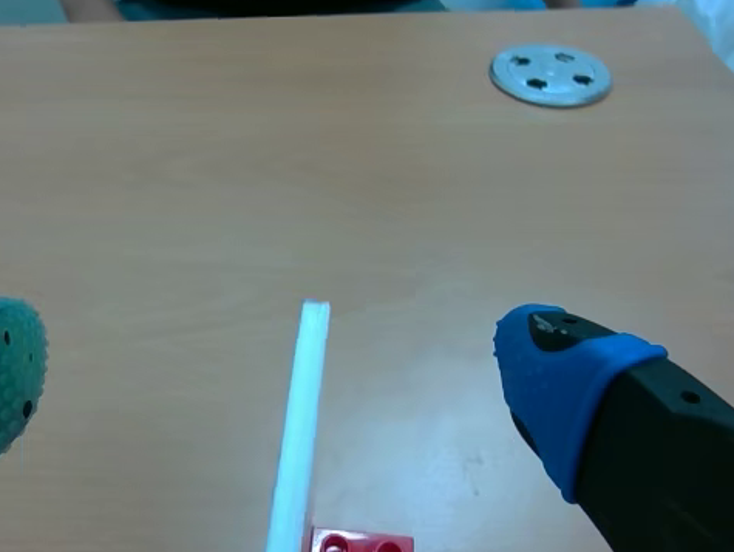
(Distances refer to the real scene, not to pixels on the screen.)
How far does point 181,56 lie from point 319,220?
204 millimetres

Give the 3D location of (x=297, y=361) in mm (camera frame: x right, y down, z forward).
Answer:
(-13, 16, 115)

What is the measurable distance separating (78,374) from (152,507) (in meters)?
0.072

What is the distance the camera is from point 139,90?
39.9cm

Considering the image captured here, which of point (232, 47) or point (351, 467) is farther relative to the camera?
point (232, 47)

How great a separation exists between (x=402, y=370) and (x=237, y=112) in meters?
0.217

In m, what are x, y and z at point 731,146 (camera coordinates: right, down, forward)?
(0.215, -0.076, 0.373)

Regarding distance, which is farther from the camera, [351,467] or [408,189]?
[408,189]

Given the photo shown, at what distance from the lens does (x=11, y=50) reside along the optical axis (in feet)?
1.422

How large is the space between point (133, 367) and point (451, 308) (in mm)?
142

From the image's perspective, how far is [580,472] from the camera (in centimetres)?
9.9

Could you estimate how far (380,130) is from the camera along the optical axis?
1.230ft

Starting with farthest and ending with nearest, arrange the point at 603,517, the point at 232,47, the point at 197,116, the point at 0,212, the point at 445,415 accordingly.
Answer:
the point at 232,47 > the point at 197,116 > the point at 0,212 > the point at 445,415 > the point at 603,517

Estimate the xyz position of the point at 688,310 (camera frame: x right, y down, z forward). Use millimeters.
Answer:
(146, 16, 282)

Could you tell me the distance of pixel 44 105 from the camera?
0.384 m

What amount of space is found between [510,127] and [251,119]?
160mm

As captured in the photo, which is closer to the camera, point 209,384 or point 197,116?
point 209,384

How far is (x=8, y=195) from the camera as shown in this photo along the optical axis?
1.055 feet

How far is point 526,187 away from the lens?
339 mm

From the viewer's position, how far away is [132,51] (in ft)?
1.429

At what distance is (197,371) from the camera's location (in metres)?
0.248

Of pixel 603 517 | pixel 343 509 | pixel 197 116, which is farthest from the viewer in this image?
pixel 197 116

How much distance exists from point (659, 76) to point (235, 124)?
0.287 meters
